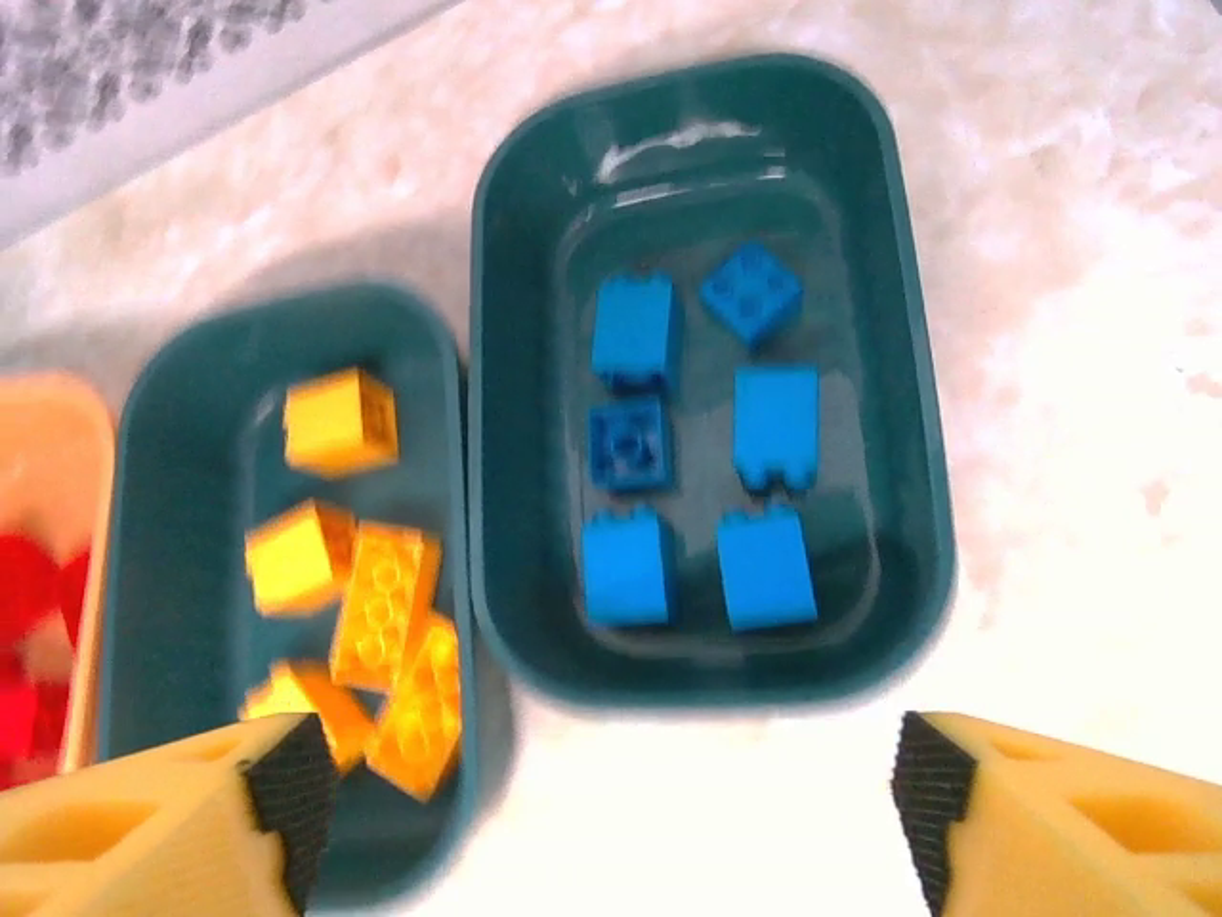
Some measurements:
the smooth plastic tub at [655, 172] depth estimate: 34.2 cm.
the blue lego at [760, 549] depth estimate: 28.1 cm.
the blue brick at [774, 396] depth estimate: 29.1 cm.
